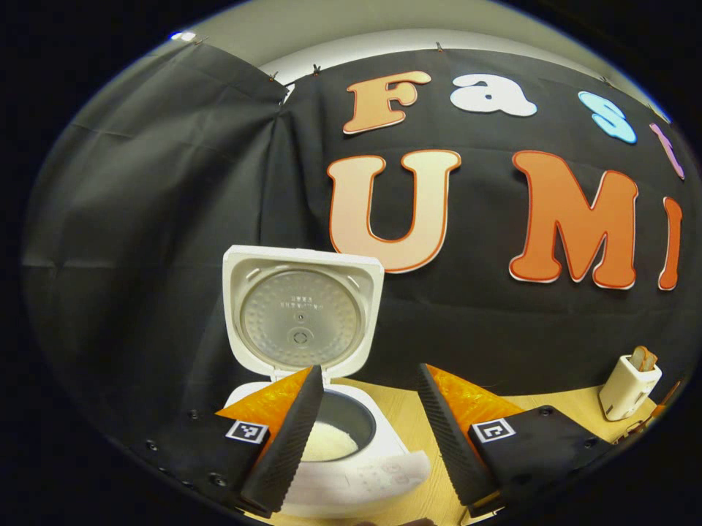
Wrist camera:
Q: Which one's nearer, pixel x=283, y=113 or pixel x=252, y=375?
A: pixel x=252, y=375
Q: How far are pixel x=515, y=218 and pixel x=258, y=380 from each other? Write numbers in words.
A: eighty-five centimetres
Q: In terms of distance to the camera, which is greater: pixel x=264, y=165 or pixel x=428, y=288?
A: pixel x=264, y=165
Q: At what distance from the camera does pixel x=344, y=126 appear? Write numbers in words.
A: fifty-eight centimetres
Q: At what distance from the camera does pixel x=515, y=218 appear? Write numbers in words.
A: thirty-five centimetres
